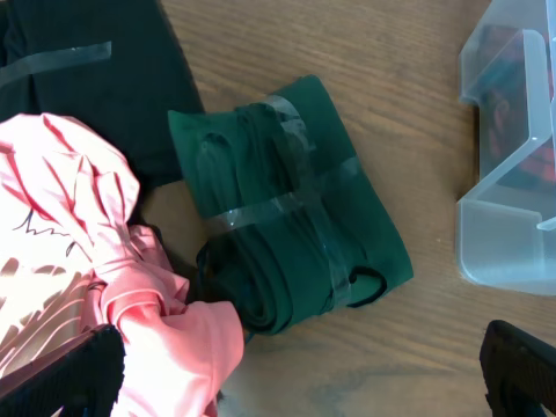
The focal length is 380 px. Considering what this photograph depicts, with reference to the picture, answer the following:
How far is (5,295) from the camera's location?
22.4 cm

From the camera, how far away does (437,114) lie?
0.341m

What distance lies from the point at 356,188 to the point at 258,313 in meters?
0.114

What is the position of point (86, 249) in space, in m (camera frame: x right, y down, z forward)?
(-0.116, 0.025, 0.232)

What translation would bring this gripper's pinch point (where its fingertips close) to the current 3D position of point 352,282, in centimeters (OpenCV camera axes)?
(4.6, 1.5, 15.2)

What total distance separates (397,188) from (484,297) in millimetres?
111

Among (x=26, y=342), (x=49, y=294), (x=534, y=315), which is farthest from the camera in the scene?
(x=534, y=315)

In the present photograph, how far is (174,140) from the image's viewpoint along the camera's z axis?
0.263m

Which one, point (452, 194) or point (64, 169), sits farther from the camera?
point (452, 194)

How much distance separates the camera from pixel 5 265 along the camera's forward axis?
22.8cm

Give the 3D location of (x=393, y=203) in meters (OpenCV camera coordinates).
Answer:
(0.096, -0.004, 0.309)

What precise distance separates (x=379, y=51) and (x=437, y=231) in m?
0.179

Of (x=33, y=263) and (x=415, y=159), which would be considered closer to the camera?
(x=33, y=263)

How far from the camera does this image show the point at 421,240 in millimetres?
302

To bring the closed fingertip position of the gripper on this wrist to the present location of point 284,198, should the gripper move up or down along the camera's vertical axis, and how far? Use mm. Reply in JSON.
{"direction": "up", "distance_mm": 40}

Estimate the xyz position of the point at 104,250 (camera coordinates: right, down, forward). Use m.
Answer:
(-0.105, 0.026, 0.233)

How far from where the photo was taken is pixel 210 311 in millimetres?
221

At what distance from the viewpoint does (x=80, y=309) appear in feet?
0.673

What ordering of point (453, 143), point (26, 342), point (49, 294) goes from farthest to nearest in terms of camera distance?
point (453, 143)
point (49, 294)
point (26, 342)

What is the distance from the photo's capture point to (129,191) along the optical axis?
0.253m

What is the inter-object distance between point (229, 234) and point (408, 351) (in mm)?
158

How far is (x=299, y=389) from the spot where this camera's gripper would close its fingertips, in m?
0.188

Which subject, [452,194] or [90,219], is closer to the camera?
[90,219]

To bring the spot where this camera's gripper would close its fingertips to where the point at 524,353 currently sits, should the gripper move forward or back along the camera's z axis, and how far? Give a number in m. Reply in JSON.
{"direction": "back", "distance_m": 0.019}

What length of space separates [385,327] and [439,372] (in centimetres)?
5.2

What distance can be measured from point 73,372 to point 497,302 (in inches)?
12.19

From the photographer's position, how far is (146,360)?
20.4 centimetres
